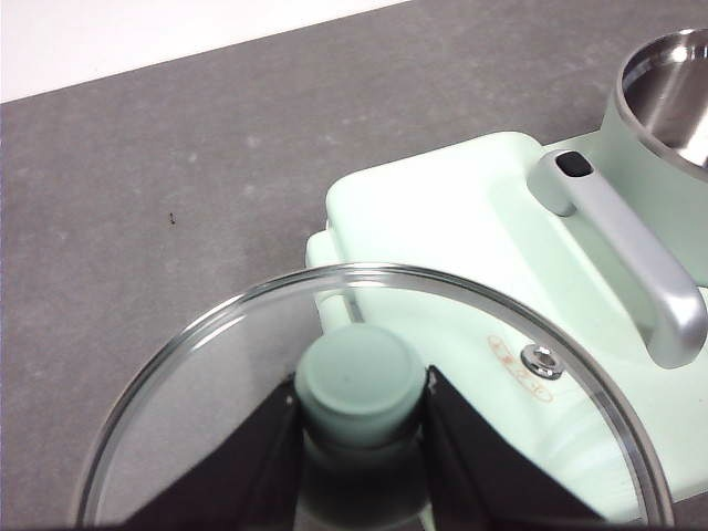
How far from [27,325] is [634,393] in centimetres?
44.4

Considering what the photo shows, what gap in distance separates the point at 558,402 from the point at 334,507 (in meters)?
0.091

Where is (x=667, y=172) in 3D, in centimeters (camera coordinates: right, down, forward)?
(17.0, -5.3, 28.1)

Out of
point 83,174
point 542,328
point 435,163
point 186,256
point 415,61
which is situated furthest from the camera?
point 415,61

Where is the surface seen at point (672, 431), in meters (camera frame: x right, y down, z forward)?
(0.146, 0.078, 0.238)

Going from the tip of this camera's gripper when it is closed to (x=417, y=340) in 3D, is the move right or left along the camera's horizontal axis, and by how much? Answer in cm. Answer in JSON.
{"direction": "right", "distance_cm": 2.2}

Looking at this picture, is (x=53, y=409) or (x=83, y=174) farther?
(x=83, y=174)

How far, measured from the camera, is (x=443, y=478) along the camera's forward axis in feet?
0.293

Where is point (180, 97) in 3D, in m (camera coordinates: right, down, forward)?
(-0.212, -0.198, 0.591)

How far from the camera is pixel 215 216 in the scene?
474 mm

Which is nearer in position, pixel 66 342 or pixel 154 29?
pixel 66 342

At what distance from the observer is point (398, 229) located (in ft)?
1.077

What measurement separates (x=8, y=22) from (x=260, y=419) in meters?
0.661

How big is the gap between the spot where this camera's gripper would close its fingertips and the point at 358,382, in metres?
0.023

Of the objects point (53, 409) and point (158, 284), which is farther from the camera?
point (158, 284)

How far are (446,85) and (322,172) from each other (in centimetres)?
18.2

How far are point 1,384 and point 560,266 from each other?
41.5 centimetres

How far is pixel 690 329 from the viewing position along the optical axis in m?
0.242

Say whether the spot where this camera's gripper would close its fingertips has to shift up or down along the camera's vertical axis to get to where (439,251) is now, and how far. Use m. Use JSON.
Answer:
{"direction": "up", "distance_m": 0.036}

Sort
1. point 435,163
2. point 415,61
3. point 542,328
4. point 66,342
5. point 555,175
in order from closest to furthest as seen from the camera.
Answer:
point 542,328
point 555,175
point 435,163
point 66,342
point 415,61

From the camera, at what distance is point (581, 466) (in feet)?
0.507

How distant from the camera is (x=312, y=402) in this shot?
4.27 inches

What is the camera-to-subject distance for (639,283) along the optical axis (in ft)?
0.837

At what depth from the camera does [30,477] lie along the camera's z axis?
343 mm

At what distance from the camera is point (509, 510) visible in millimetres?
68

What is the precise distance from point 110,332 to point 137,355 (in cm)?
3.6

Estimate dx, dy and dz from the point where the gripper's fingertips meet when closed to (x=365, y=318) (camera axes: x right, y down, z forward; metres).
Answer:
(0.001, -0.006, 0.066)
